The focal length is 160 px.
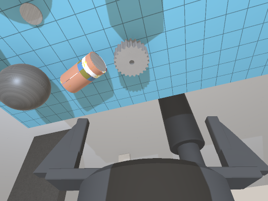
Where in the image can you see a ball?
(24,87)

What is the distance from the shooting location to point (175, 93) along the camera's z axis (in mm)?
294

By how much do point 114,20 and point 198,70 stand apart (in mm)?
153

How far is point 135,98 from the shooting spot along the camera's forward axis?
29.7 cm

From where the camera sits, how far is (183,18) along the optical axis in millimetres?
200

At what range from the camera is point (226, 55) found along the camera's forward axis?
0.24 m

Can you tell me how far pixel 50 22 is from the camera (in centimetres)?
19.3

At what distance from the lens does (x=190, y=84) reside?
0.921 feet

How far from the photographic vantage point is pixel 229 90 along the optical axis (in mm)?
1308

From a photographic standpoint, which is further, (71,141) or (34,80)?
(34,80)

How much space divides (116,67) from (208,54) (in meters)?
0.14

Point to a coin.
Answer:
(31,13)

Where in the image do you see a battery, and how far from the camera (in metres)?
(83, 73), 0.211 metres

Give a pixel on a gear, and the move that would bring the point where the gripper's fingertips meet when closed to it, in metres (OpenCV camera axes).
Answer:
[131,54], offset (-0.013, -0.076, 0.080)

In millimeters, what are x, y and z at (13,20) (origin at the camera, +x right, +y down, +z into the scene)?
(-144, -95, 189)

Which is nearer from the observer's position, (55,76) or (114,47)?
(114,47)

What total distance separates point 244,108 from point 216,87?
478mm

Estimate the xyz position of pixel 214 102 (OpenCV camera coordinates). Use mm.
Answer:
(716, 21, 1405)

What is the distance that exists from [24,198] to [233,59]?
5.135 feet

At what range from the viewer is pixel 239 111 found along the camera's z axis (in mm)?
1522

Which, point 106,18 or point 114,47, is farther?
point 114,47
